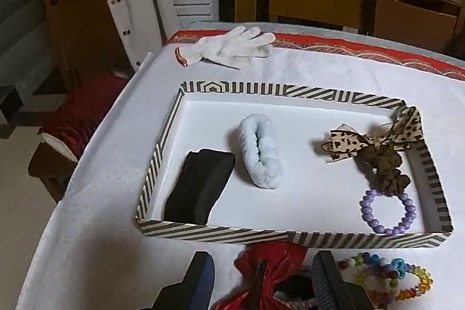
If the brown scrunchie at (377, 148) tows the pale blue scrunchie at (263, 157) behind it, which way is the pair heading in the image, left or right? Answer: right
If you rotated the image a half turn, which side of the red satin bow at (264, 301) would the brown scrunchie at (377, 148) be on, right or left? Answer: left
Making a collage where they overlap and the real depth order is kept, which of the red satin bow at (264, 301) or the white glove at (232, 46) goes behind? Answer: the white glove
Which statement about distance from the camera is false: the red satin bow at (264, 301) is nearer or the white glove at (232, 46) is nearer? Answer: the white glove is nearer
